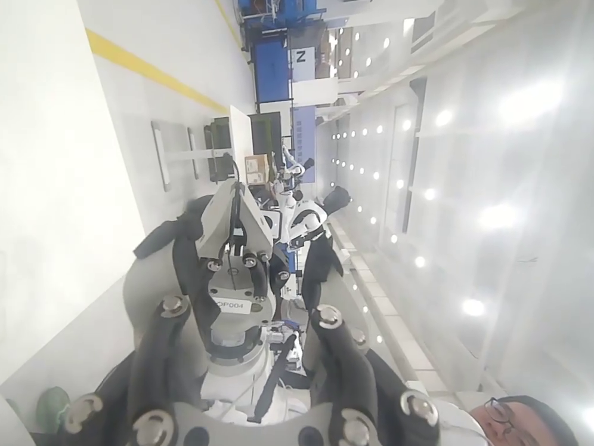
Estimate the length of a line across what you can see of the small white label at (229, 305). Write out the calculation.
True size ≈ 2.7 cm
Edges: (216, 303), (250, 308)
Size in the image = √((250 − 216)² + (308 − 303)²) = 34 px
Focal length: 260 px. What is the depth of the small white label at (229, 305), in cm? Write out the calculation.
Distance = focal length × true size / size in the image = 260 × 2.7 / 34 = 20.6 cm
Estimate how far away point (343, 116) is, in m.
6.854
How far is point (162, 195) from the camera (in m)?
2.089
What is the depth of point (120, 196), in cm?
51.8
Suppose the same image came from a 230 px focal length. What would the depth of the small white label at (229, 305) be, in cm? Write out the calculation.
Distance = focal length × true size / size in the image = 230 × 2.7 / 34 = 18.3 cm
